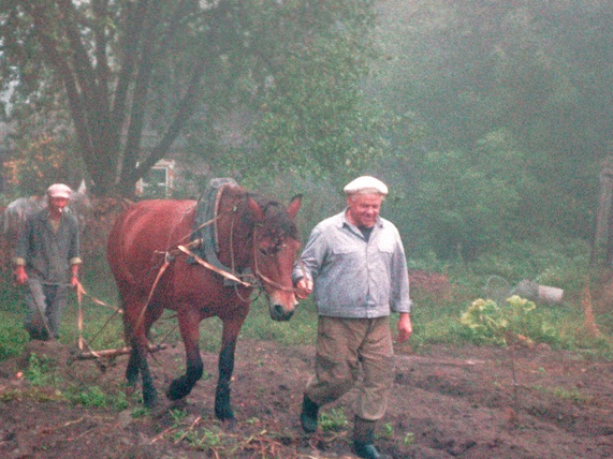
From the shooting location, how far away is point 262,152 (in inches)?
568

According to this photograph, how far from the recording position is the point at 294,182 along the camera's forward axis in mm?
24403

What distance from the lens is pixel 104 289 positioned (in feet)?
47.0

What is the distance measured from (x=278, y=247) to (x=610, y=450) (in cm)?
304

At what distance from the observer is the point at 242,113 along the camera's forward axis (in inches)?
879

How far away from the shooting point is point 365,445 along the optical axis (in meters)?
5.56

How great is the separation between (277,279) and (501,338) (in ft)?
20.6

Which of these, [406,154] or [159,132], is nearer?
[159,132]

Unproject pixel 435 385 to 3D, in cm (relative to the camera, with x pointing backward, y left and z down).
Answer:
(-834, -141, 172)

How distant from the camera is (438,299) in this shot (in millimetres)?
14308

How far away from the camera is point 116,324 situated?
433 inches

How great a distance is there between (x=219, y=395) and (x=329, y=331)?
1202 millimetres

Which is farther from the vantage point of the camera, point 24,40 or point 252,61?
point 252,61

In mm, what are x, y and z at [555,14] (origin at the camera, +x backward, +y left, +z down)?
(-22547, -7366, -6375)

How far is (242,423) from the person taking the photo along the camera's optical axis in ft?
20.2

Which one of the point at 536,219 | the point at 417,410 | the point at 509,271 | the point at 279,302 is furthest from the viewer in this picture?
the point at 536,219

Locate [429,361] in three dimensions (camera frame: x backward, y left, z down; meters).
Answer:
(-9.70, -1.58, 1.70)

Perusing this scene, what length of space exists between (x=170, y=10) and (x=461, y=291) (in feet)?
26.6

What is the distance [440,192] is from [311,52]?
8.47 m

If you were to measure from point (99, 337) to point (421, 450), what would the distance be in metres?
5.06

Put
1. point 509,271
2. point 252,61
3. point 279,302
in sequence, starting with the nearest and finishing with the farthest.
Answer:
point 279,302 → point 252,61 → point 509,271

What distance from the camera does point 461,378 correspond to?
857cm

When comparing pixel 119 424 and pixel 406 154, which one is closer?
pixel 119 424
